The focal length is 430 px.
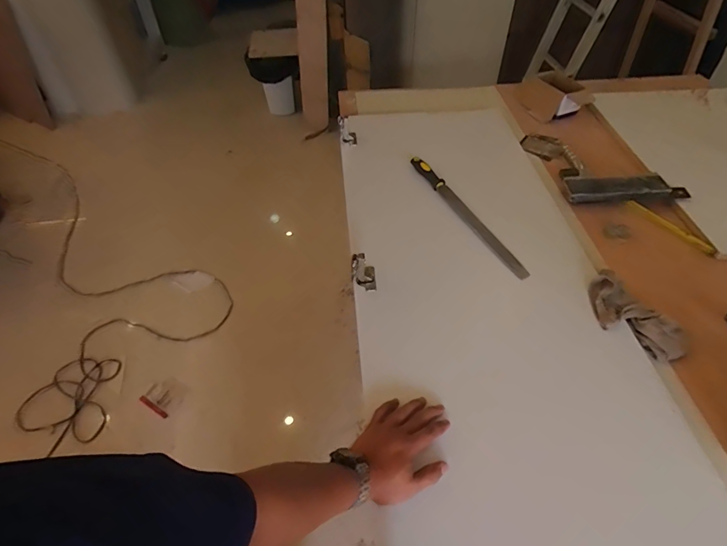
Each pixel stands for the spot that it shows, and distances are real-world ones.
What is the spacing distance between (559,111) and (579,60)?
112.7 centimetres

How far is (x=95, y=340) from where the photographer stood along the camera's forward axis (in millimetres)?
1702

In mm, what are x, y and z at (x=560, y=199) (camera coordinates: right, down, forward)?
(446, -167, 964)

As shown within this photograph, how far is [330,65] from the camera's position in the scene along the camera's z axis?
2318 mm

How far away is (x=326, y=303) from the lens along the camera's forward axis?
1805mm

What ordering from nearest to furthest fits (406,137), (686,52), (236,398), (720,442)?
(720,442) < (406,137) < (236,398) < (686,52)

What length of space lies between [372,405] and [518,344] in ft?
1.01

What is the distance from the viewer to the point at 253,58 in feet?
8.06

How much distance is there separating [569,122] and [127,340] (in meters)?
1.73

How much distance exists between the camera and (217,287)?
6.462ft

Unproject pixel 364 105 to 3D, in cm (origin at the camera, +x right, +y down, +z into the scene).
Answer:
(0.3, -50.8, 129.9)

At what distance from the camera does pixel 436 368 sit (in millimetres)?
791

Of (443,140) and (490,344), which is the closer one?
(490,344)

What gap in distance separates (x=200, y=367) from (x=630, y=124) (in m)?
1.65

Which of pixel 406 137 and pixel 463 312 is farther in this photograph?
pixel 406 137

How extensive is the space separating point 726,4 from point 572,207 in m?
1.98

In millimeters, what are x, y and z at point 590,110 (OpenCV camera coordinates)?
(653, -468, 1227)

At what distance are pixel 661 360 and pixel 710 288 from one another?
0.774ft

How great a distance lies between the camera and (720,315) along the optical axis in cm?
77.6

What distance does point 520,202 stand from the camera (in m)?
0.96

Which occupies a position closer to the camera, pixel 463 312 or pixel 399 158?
pixel 463 312

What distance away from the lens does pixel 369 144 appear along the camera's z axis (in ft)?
3.63

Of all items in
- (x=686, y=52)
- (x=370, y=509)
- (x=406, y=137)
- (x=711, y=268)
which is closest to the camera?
(x=711, y=268)
